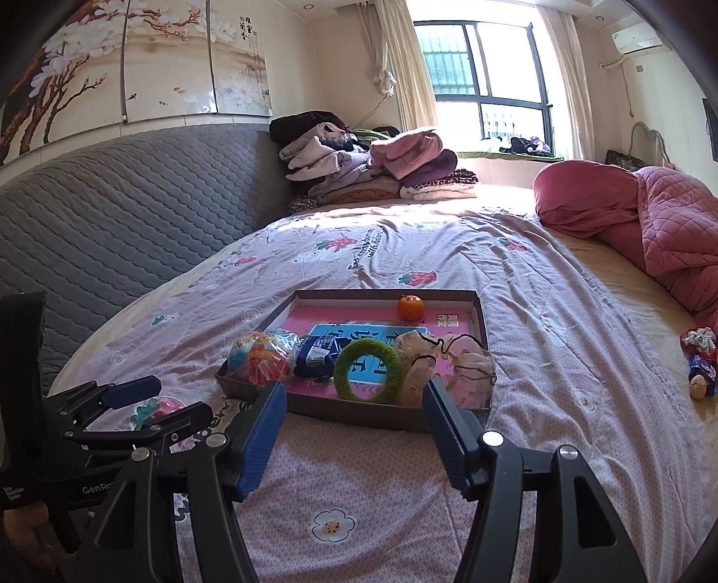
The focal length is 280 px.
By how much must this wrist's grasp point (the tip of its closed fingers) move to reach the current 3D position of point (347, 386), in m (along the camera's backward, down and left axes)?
(-0.143, 0.037, 0.010)

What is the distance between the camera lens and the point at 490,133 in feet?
8.33

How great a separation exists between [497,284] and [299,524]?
47.0cm

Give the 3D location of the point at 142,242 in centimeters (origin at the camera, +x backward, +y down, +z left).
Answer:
(-66.8, -22.9, 68.4)

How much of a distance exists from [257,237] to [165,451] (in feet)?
3.04

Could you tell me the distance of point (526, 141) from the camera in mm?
2193

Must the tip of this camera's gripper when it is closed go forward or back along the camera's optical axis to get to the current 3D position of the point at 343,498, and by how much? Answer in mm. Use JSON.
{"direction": "forward", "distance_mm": 58}

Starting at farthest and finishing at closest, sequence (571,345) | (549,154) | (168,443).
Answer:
(549,154) → (571,345) → (168,443)

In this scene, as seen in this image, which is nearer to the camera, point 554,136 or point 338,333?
point 338,333

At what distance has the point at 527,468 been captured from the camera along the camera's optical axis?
0.06 m

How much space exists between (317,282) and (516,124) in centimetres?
356.1

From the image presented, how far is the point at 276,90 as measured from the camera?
5.095 ft

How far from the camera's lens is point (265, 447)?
88mm

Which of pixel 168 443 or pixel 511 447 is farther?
pixel 168 443

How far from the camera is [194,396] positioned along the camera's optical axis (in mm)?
316

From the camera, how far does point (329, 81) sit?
7.017 ft

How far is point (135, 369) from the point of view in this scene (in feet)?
1.19

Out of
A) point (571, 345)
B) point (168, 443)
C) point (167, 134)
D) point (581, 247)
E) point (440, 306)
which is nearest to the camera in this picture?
point (168, 443)

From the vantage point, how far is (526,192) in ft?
3.82

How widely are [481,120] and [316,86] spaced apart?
1.98 m

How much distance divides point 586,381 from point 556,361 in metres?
0.05

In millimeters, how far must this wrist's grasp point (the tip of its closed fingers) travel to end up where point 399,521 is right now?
127

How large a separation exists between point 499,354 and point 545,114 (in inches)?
148.41

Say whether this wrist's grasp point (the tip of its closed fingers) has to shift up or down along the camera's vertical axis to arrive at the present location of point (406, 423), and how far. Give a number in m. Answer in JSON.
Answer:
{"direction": "down", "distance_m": 0.063}

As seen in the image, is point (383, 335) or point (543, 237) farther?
point (543, 237)

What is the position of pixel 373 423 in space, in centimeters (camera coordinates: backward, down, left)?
(-24.7, 10.3, -1.6)

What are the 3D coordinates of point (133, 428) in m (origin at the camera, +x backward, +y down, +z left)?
(-0.255, 0.153, 0.300)
